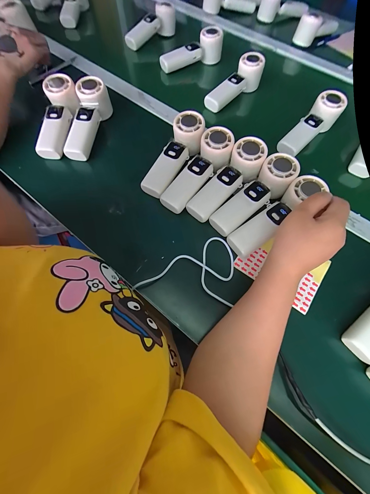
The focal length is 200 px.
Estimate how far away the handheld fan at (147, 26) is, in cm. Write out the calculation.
Opposite edges: (174, 7), (131, 50)
Real size ~ 16.9 cm
Apparent size = sqrt((174 - 131)**2 + (50 - 7)**2) = 61 px
Distance from the camera = focal length * real size / apparent size = 200 * 16.9 / 61 = 55.4 cm
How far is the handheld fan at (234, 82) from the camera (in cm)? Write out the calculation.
Opposite edges: (263, 55), (213, 112)
Real size ~ 17.6 cm
Apparent size = sqrt((263 - 213)**2 + (112 - 55)**2) = 76 px
Distance from the camera = focal length * real size / apparent size = 200 * 17.6 / 76 = 46.3 cm
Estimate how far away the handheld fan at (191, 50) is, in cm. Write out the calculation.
Opposite edges: (162, 70), (223, 32)
Real size ~ 18.3 cm
Apparent size = sqrt((223 - 162)**2 + (70 - 32)**2) = 72 px
Distance from the camera = focal length * real size / apparent size = 200 * 18.3 / 72 = 50.8 cm
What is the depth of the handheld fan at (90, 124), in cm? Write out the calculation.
Opposite edges: (98, 77), (82, 162)
Real size ~ 16.4 cm
Apparent size = sqrt((98 - 82)**2 + (162 - 77)**2) = 86 px
Distance from the camera = focal length * real size / apparent size = 200 * 16.4 / 86 = 38.1 cm
